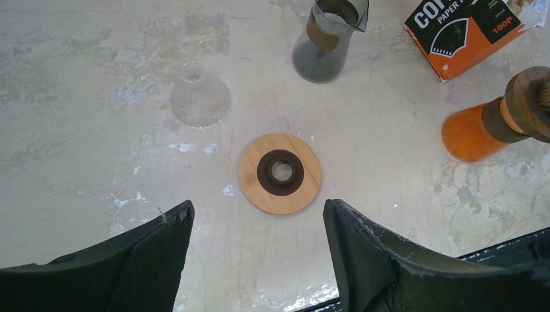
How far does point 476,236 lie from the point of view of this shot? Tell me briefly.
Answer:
The camera sees point 476,236 at a depth of 42.9 centimeters.
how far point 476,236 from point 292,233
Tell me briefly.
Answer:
The distance from point 476,236 to point 292,233 is 29.0 centimeters.
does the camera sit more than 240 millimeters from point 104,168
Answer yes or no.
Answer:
Yes
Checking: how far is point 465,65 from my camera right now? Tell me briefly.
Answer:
Along the camera's viewing axis, point 465,65 is 45.2 centimeters out.
